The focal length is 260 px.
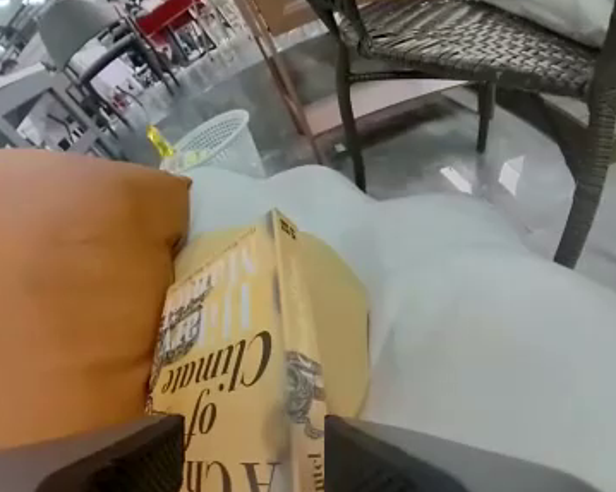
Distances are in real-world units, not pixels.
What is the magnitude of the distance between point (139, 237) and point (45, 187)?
140mm

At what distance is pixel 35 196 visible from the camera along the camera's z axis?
7.88 inches

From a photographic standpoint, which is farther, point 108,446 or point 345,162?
point 345,162

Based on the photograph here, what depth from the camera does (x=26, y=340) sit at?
119 millimetres

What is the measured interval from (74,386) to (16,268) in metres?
0.125

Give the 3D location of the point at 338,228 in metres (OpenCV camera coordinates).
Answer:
(0.039, -0.022, 0.340)

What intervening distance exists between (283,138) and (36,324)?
1093 millimetres

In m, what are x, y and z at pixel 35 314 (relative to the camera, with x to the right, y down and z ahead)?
(-0.220, 0.048, 0.134)

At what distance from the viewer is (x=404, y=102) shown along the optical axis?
2.330 ft

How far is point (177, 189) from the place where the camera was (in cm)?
40.7

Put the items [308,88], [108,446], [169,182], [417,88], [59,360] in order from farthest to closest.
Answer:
[308,88]
[417,88]
[169,182]
[59,360]
[108,446]

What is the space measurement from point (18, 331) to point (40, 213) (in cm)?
14.3

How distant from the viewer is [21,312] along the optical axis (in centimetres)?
12.6

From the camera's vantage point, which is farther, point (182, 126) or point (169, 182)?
point (182, 126)

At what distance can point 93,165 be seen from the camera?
0.296 meters

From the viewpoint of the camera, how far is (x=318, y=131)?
2.365 feet

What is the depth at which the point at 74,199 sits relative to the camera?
23.1 cm

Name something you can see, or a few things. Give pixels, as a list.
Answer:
- dark wicker chair (465, 19)
